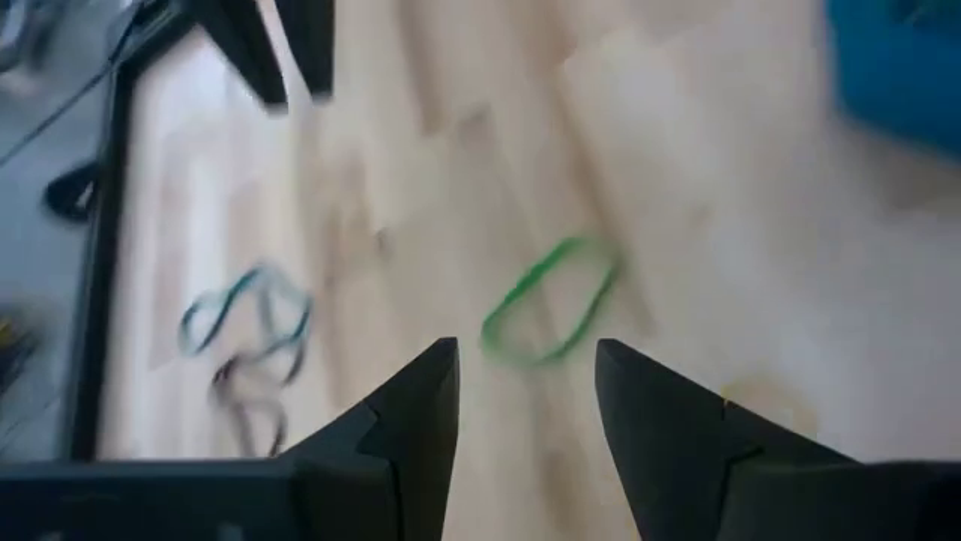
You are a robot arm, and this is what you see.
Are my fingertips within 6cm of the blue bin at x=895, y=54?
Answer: No
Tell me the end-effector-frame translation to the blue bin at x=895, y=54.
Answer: 10.9cm to the right, 6.8cm up, 5.8cm forward
